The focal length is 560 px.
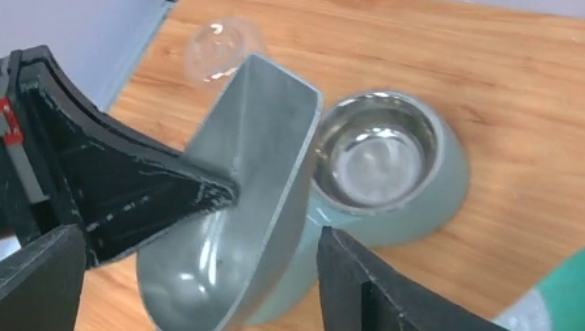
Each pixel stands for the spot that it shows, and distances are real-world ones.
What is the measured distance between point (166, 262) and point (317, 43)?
468 millimetres

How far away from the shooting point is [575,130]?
560 mm

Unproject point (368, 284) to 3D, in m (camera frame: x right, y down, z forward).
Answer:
(0.013, 0.021, 0.100)

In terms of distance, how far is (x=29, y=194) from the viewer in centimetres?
22.1

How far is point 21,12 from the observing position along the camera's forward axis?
2.241ft

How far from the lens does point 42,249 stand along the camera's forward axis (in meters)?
0.117

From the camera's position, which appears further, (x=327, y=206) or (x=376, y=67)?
(x=376, y=67)

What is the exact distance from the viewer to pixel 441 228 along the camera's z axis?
0.554 meters

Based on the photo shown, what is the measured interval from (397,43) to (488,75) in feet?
0.353

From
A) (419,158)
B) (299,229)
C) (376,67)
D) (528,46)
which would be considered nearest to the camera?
(299,229)

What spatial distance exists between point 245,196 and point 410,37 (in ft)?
1.425

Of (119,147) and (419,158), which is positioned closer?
(119,147)

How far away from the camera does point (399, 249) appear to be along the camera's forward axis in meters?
0.557

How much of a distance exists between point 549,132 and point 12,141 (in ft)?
1.639

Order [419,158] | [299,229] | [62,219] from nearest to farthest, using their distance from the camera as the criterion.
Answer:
[62,219]
[299,229]
[419,158]

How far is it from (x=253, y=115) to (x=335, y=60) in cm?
42.6

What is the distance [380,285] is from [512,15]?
1.976ft

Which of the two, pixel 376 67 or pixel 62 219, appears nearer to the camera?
pixel 62 219

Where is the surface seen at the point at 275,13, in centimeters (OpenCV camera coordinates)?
(-2.4, -19.8, 74.1)

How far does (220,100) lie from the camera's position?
0.877 ft

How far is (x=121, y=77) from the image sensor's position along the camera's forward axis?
0.791m

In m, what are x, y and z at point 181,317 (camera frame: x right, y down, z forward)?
(-0.055, 0.074, 0.269)

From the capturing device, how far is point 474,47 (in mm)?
630
